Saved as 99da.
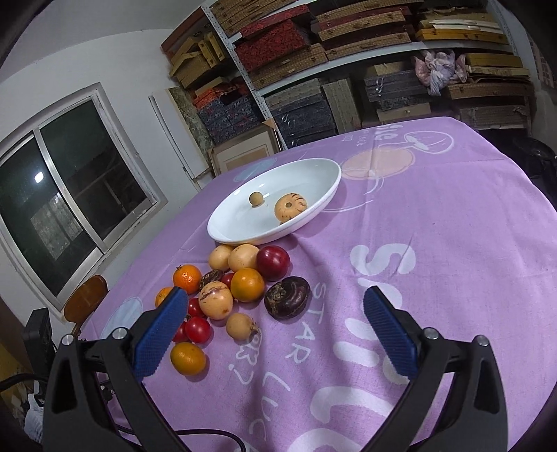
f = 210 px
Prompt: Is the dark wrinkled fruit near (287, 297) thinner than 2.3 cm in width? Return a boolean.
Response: false

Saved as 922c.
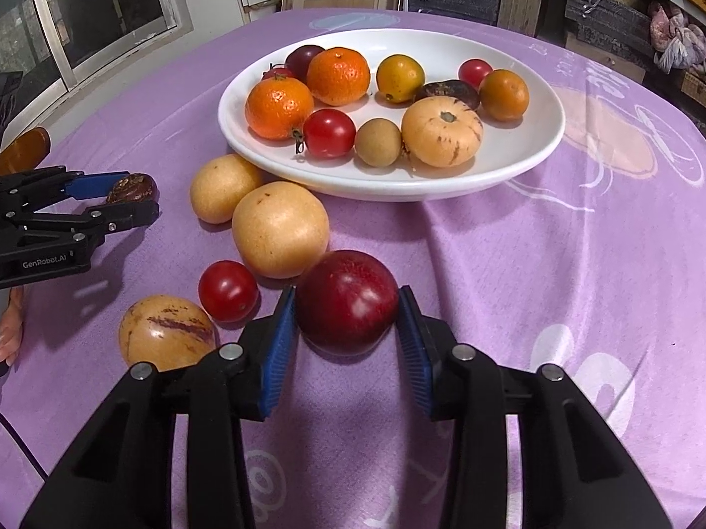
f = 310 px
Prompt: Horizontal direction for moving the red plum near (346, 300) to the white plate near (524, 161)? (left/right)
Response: right

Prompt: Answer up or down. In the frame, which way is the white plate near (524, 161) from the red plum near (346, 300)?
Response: up

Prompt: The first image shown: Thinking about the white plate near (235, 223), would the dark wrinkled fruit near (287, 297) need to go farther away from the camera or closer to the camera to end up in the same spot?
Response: farther

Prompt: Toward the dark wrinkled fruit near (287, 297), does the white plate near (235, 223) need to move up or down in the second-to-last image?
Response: down

